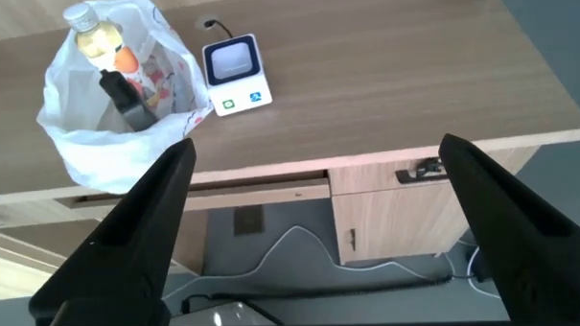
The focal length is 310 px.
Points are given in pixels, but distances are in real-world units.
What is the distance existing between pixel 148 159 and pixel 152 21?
9.74 inches

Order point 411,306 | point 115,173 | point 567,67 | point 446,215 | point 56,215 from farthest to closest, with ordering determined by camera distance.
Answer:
point 567,67 > point 411,306 > point 446,215 > point 56,215 > point 115,173

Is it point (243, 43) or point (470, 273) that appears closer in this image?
point (243, 43)

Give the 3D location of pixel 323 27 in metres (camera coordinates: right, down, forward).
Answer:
(0.069, -0.279, 0.640)

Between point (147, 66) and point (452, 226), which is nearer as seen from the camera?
point (147, 66)

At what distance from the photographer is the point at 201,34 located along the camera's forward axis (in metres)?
0.688

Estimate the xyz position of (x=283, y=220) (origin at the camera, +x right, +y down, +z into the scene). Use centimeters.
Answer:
(-2.6, 22.6, 124.0)

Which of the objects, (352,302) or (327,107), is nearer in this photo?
(327,107)

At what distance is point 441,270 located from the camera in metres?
1.052

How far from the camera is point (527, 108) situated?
1.454 feet

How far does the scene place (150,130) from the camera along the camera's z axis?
0.459m

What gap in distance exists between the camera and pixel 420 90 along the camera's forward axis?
0.500 meters

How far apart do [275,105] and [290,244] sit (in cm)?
76.0

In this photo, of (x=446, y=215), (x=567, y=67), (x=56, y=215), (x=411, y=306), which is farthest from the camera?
(x=567, y=67)

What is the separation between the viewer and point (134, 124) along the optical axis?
455 mm

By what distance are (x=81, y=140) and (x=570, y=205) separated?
4.667 ft

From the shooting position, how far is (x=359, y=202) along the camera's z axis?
2.092 feet

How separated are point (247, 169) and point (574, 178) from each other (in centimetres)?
126.2

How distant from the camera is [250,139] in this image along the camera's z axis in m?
0.512

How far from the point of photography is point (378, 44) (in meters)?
0.582

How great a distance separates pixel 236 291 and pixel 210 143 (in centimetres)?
78.3

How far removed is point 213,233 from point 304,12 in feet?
2.943

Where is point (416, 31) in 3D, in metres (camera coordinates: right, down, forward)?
(0.239, -0.249, 0.584)
